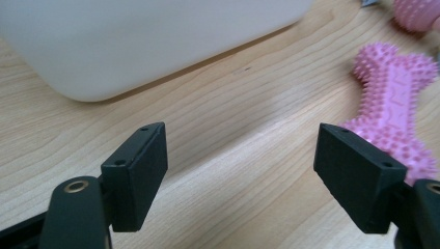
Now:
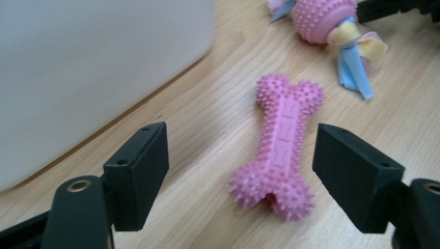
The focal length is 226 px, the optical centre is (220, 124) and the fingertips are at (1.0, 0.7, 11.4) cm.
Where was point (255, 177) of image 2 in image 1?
[370, 131]
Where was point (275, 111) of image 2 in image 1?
[385, 76]
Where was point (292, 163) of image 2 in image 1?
[408, 126]
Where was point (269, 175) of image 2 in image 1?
[385, 133]
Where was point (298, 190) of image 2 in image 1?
[421, 152]
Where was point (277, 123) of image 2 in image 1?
[388, 86]
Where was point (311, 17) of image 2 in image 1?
[417, 2]
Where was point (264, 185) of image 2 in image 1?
[379, 140]
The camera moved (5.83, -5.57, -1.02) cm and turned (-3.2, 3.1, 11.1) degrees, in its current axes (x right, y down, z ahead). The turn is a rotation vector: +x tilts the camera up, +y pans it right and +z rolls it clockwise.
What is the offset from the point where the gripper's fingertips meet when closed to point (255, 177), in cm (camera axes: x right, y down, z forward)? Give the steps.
In image 1: (370, 131)
Lens distortion: small
Corrected for the turn = (370, 131) rotated by (3.2, -3.1, -11.1) degrees = (351, 91)
Shift in x = 351 − 255 = 96 px
Pixels from centre = 351 − 220 = 131 px
Depth = (focal length × move right − pixels from centre × move ahead) ÷ shift = (226 × 5.83 − 131 × (-1.02)) ÷ 96 = (1317.58 − (-133.62)) ÷ 96 = 1451.2 ÷ 96 = 15.1 cm
Right of the camera = (x − centre x) × depth ÷ focal length = (255 − 220) × 15.1 ÷ 226 = 2.3 cm
Down from the camera = (y − centre y) × depth ÷ focal length = (177 − 124) × 15.1 ÷ 226 = 3.5 cm
From the fingertips = (right, down, depth) − fingertips = (2.3, 3.5, 15.1) − (1.0, 0.7, 11.4) = (1.3, 2.8, 3.7) cm
Between the fingers? no
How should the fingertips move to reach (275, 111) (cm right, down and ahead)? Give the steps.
In image 1: (385, 76)
Lens distortion: small
Corrected for the turn = (385, 76) rotated by (3.2, -3.1, -11.1) degrees = (357, 35)
Shift in x = 357 − 275 = 82 px
Pixels from centre = 357 − 220 = 137 px
Depth = (focal length × move right − pixels from centre × move ahead) ÷ shift = (226 × 5.83 − 137 × (-1.02)) ÷ 82 = (1317.58 − (-139.74)) ÷ 82 = 1457.32 ÷ 82 = 17.8 cm
Right of the camera = (x − centre x) × depth ÷ focal length = (275 − 220) × 17.8 ÷ 226 = 4.3 cm
Down from the camera = (y − centre y) × depth ÷ focal length = (111 − 124) × 17.8 ÷ 226 = -1.0 cm
From the fingertips = (right, down, depth) − fingertips = (4.3, -1.0, 17.8) − (1.0, 0.7, 11.4) = (3.3, -1.7, 6.4) cm
Between the fingers? no
